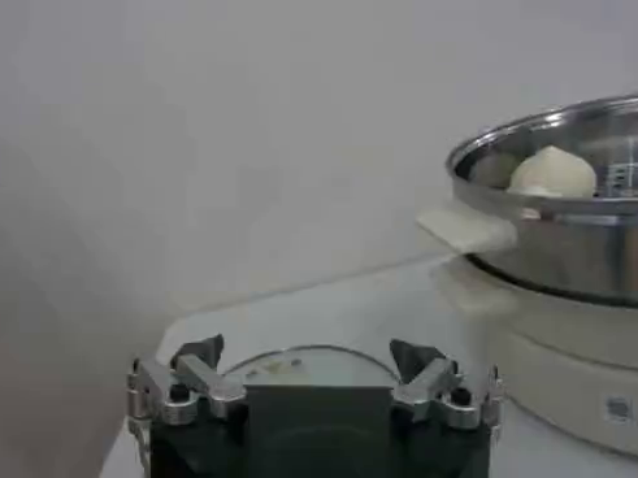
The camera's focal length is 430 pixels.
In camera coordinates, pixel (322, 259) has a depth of 71 cm.
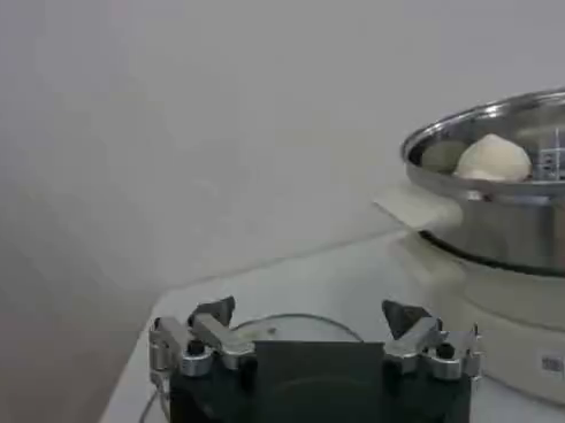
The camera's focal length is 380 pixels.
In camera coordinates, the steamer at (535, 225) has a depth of 26 cm.
